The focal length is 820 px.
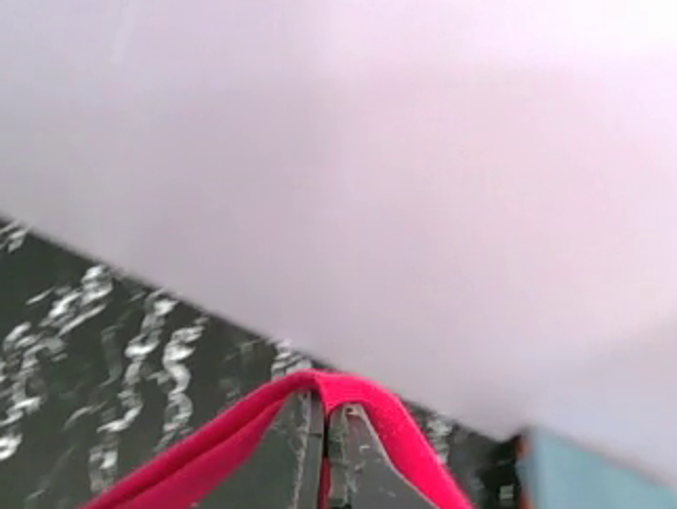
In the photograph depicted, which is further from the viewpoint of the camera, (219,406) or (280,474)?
(219,406)

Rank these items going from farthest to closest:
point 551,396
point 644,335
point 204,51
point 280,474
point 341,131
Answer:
point 551,396, point 644,335, point 341,131, point 204,51, point 280,474

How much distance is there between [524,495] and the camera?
969 millimetres

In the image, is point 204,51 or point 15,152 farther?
point 15,152

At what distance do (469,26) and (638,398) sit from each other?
1.778 ft

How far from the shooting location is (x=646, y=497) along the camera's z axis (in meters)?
1.06

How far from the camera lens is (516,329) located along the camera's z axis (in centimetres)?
93.3

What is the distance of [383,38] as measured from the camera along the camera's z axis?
71.3 cm

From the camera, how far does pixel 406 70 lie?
73.1 centimetres

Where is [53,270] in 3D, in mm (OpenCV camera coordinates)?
(-292, 17, 841)

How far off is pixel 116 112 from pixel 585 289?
51.8cm

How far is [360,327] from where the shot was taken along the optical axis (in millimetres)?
941

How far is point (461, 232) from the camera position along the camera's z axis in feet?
2.77

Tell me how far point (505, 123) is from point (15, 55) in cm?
44.3

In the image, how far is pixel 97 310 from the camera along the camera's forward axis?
32.97 inches

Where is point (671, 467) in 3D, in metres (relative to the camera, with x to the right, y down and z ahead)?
(0.453, 0.289, 1.091)

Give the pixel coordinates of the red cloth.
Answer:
(171, 478)

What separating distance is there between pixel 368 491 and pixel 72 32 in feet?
2.30
